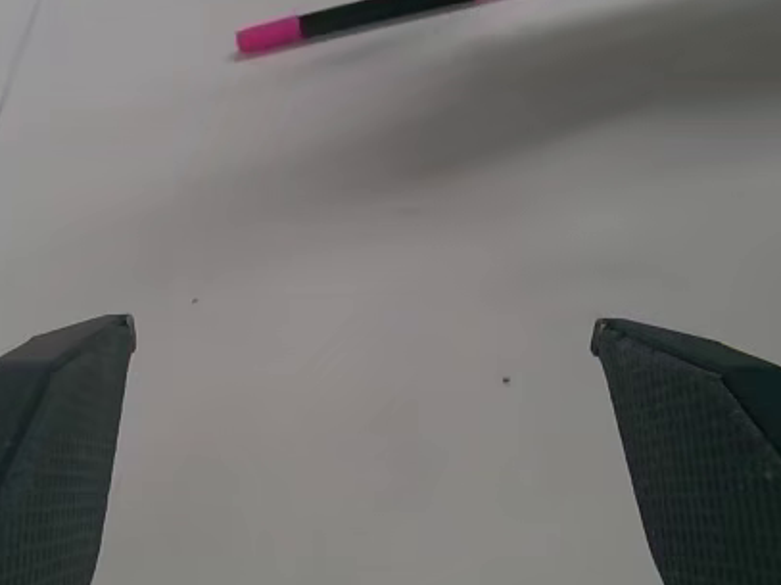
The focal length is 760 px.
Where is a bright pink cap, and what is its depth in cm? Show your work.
Position in the image: (271, 35)
Edge pixels: (237, 44), (298, 28)
Size in the image = sqrt((298 - 237)^2 + (44 - 28)^2) = 63 px
Actual size ≈ 3.2 cm
Depth = focal length * actual size / size in the image = 760 * 3.2 / 63 = 38.6 cm
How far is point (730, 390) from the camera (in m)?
0.07
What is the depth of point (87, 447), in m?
0.08
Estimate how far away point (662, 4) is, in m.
0.30
